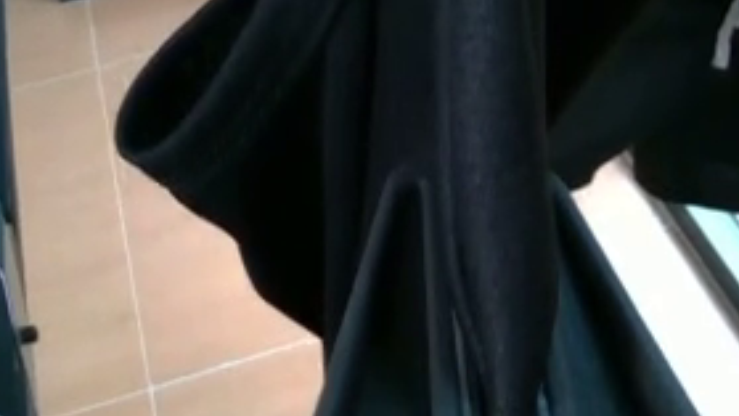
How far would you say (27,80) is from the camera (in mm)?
1775

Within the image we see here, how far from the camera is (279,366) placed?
1319mm

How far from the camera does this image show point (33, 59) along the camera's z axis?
1816 millimetres

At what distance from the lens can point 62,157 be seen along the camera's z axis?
163.8 cm

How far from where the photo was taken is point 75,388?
1322 millimetres

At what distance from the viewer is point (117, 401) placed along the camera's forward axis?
130.3cm

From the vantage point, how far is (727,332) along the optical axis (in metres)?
1.351

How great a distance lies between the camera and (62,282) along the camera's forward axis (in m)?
1.453

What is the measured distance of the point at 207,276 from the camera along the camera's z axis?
1436 mm
